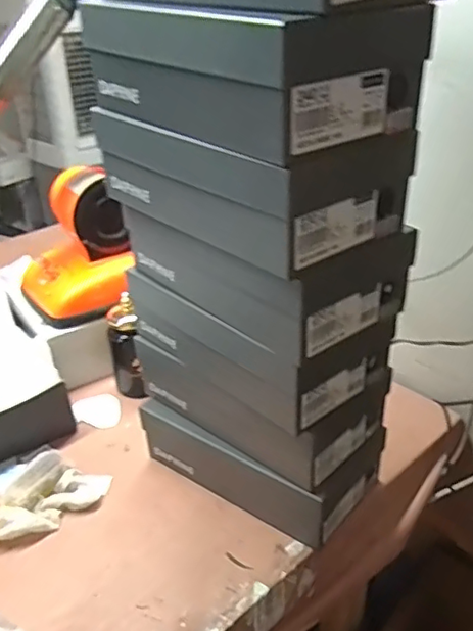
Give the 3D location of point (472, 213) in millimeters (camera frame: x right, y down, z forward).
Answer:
(293, -125, 764)

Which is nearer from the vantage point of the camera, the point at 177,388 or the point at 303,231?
the point at 303,231

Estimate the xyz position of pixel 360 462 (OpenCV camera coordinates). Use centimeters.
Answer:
(15.4, 18.3, 75.0)

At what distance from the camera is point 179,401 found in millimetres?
813

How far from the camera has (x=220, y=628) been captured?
65.1cm

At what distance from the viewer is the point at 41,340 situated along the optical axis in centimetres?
98.9

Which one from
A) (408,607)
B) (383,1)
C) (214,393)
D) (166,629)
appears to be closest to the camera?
(383,1)

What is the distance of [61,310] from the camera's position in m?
1.004

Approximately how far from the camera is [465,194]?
767 mm

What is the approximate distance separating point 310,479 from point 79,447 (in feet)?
1.265

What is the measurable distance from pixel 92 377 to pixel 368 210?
642mm

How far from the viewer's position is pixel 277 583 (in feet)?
2.297

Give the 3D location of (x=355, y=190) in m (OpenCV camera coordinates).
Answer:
(0.101, -0.106, 0.532)

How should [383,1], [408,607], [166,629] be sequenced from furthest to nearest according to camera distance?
[408,607] > [166,629] > [383,1]

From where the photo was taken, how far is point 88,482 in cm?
83.6

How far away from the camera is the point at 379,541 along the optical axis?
2.638ft

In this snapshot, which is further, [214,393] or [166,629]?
[214,393]

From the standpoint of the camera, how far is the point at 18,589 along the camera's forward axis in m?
0.710

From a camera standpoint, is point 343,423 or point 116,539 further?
point 116,539

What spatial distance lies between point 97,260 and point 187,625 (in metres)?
0.596

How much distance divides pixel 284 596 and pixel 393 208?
0.468 m

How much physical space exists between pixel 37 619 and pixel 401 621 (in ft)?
1.980

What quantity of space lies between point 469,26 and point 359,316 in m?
0.395
